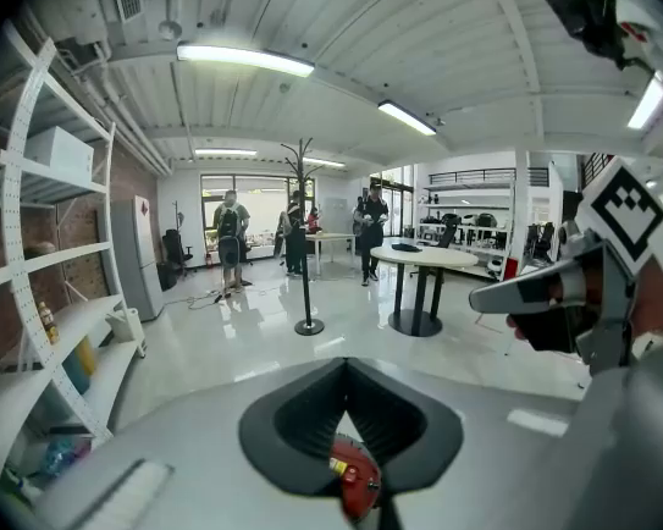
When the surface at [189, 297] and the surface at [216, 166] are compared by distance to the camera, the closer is the surface at [189, 297].
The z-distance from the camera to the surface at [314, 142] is 3.53 meters.
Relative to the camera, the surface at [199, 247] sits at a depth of 4.24 meters.
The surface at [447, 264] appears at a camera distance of 1.08 meters.
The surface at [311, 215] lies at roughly 5.42 meters from the camera.
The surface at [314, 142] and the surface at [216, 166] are 2.62 meters apart.
